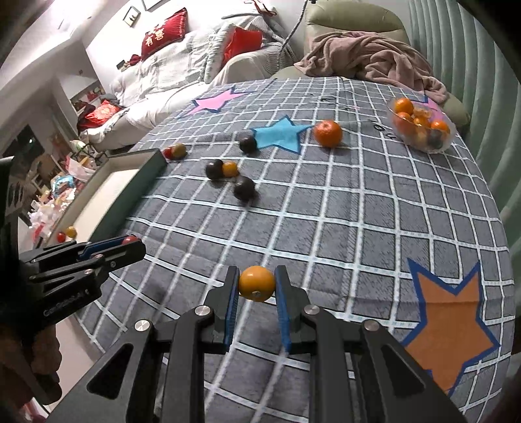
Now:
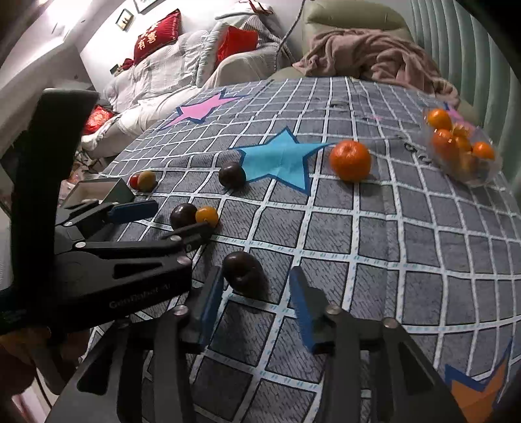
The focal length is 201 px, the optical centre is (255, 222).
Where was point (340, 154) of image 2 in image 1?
[319, 129]
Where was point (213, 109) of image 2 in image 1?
[226, 102]
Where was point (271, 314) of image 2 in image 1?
[275, 216]
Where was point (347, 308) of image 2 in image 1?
[324, 211]
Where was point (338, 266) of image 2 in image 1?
[317, 191]
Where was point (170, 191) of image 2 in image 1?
[199, 157]
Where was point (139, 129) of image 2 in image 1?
[149, 121]
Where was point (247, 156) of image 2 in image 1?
[258, 133]
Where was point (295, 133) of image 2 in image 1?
[292, 119]
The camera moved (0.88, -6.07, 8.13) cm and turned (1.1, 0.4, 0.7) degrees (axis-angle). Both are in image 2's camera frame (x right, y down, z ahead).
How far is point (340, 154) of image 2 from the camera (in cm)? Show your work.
Match in image 1: (319, 129)
Lens distortion: too large to triangulate
Estimated depth ≈ 15.5 cm
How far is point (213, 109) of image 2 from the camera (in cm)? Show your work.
Match in image 1: (226, 102)
Lens distortion: too large to triangulate
Estimated depth ≈ 38.5 cm
